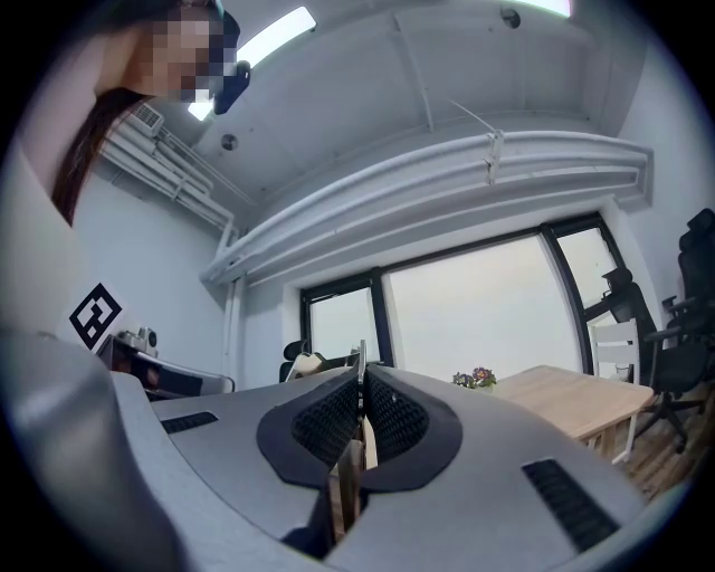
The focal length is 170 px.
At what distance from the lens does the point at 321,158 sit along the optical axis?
1824 mm

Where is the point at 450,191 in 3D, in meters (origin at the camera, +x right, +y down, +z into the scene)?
(0.638, -0.678, 1.061)

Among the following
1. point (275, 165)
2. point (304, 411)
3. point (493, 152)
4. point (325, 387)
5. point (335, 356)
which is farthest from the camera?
point (275, 165)

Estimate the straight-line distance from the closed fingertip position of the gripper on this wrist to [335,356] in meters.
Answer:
1.648

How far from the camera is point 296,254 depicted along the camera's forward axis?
5.425 ft

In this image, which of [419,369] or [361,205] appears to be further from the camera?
[419,369]

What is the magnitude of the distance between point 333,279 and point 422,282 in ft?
3.012

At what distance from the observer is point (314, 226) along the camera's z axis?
4.080ft

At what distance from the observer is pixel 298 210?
107.4cm

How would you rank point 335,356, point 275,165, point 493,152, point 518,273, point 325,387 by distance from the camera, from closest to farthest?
1. point 325,387
2. point 493,152
3. point 518,273
4. point 335,356
5. point 275,165

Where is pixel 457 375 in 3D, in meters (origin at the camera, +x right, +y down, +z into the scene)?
(0.440, 0.431, 0.672)

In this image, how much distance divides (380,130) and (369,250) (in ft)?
5.011

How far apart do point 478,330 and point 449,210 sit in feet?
3.257

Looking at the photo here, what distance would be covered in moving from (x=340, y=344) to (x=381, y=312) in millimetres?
547

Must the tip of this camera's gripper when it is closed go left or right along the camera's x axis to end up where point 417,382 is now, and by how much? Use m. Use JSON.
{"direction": "right", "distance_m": 0.038}

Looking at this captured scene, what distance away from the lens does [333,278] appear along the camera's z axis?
1757 mm

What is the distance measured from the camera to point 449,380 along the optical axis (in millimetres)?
1165

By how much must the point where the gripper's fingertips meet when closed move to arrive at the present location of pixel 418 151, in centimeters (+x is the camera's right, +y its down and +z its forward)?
(32.4, -82.2, 69.4)

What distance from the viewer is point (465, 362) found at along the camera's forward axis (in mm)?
1155

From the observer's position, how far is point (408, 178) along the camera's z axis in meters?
0.982

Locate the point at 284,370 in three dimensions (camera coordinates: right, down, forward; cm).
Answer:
(-69.1, 75.4, 129.7)

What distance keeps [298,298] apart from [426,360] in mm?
1450

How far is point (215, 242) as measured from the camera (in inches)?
75.13

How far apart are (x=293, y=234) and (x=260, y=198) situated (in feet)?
5.452

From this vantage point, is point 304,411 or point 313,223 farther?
point 313,223

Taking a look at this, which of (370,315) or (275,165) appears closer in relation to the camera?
(370,315)

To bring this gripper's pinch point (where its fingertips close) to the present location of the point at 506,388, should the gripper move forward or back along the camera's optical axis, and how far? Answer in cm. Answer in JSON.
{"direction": "forward", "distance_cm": 50.8}
